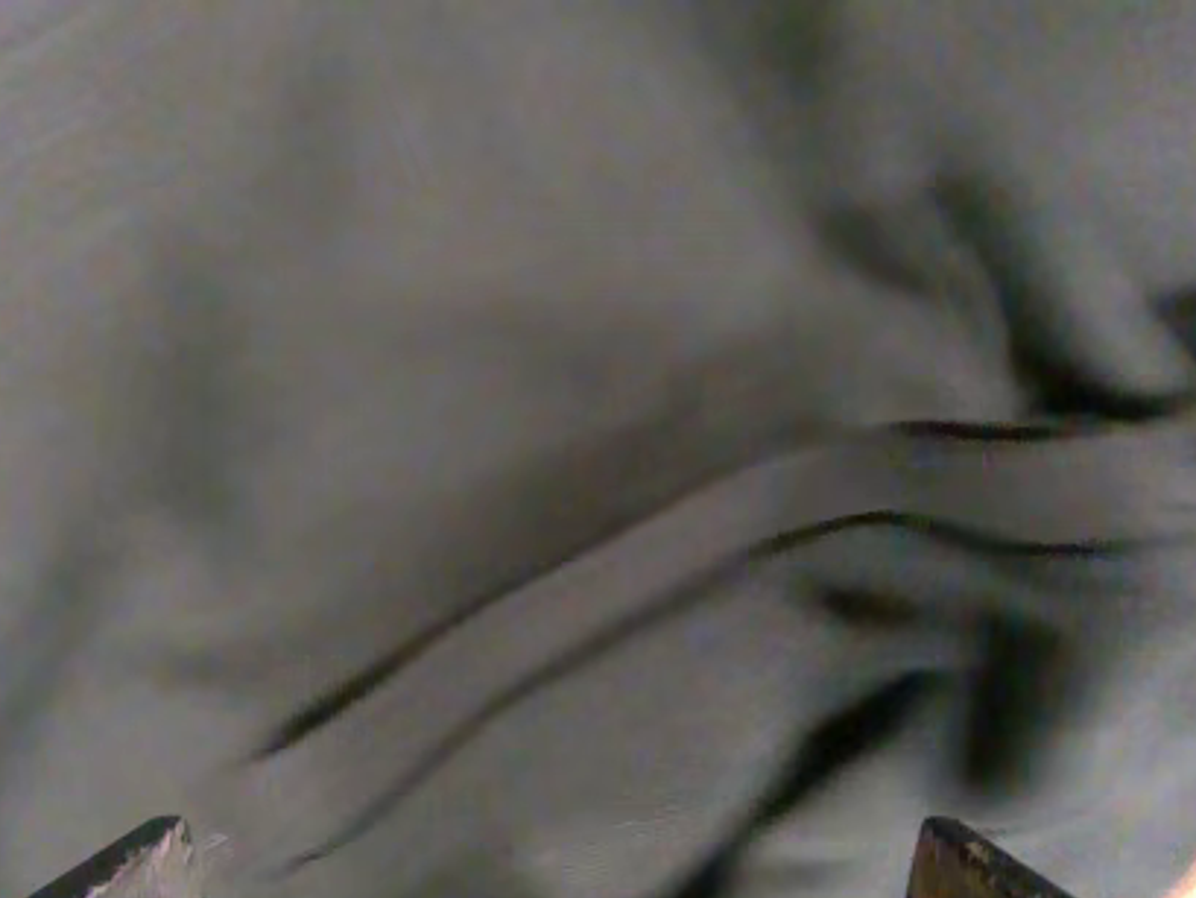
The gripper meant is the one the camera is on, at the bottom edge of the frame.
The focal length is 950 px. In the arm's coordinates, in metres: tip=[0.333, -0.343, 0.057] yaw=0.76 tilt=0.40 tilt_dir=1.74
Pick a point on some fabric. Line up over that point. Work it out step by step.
Fabric: at (551, 454)
Where the gripper would land: (467, 682)
Offset right in the picture ≈ 0.014 m
Offset up in the picture ≈ 0.038 m
Picture right, in the arm's axes = (cos(yaw), sin(yaw)) = (cos(0.76), sin(0.76)) = (0.725, 0.689)
Picture up, in the arm's axes = (-sin(yaw), cos(yaw)) = (-0.689, 0.725)
Move = offset right × picture right + offset up × picture up = 0.014 × (0.725, 0.689) + 0.038 × (-0.689, 0.725) = (-0.016, 0.037) m
Goal = tip + move = (0.333, -0.343) + (-0.016, 0.037) = (0.317, -0.306) m
Length of the move = √((-0.016)² + 0.037²) = 0.040 m
Lined up to begin with (within 0.02 m)? 0.040 ≥ 0.02, so no
